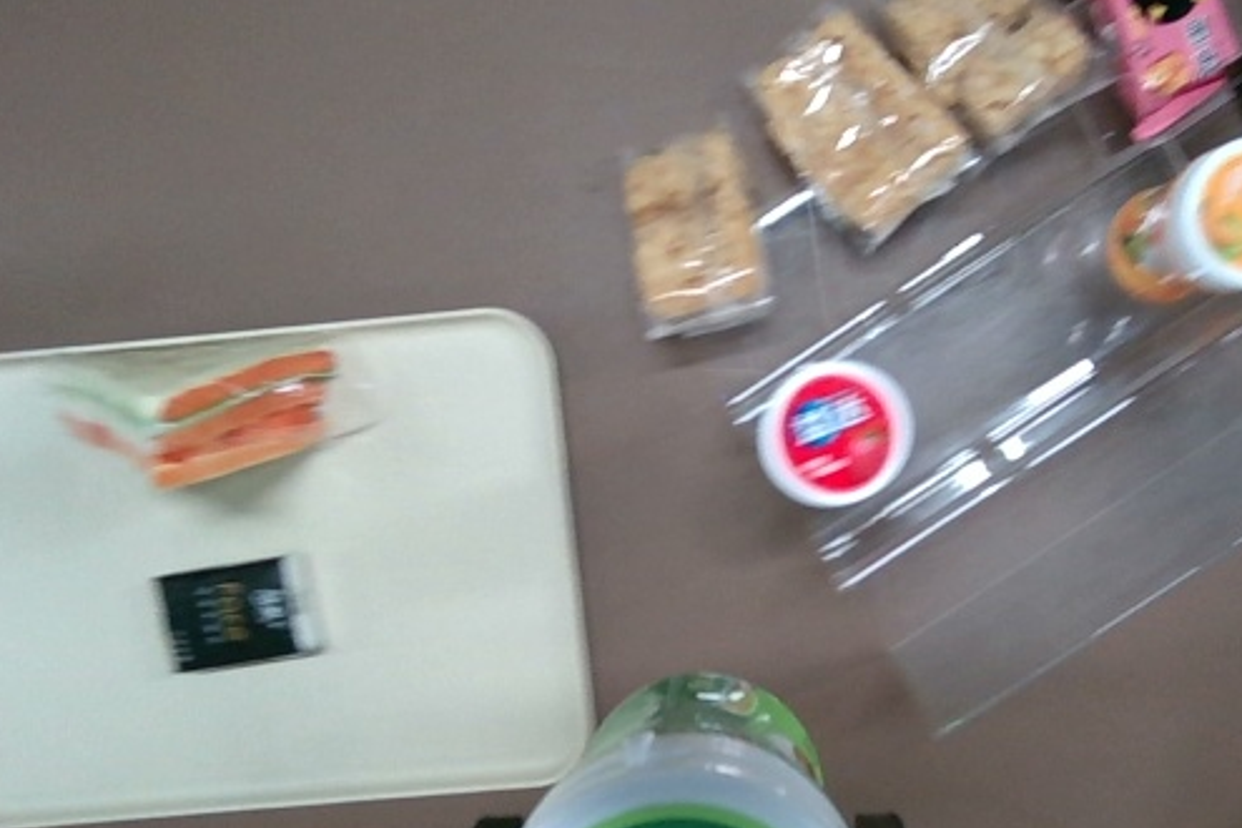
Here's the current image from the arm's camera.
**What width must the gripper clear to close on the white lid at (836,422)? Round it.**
6 cm

